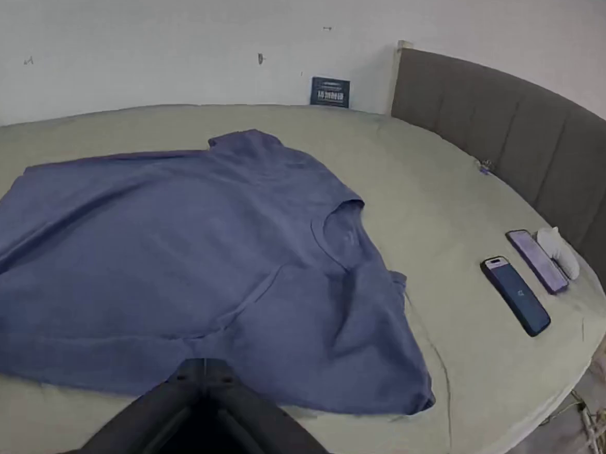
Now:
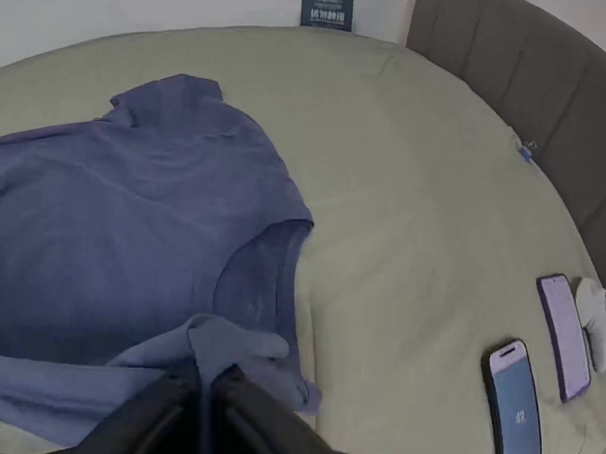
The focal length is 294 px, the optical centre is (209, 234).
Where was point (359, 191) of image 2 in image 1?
[382, 192]
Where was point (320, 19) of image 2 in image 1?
[325, 99]
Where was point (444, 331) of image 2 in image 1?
[452, 250]
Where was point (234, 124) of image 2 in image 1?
[300, 158]
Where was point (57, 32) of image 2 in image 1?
[113, 96]
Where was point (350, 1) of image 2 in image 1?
[347, 84]
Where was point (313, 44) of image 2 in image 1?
[325, 115]
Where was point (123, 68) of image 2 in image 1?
[192, 126]
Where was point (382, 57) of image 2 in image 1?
[375, 123]
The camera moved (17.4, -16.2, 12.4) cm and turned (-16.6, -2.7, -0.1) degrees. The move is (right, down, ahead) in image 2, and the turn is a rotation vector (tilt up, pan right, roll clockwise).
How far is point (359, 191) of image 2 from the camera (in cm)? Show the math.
Match in image 1: (382, 192)
Lens distortion: too large to triangulate
Depth by eye ≈ 30.3 cm
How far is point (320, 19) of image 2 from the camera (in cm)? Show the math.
Match in image 1: (325, 99)
Lens distortion: too large to triangulate
Depth by eye ≈ 74.6 cm
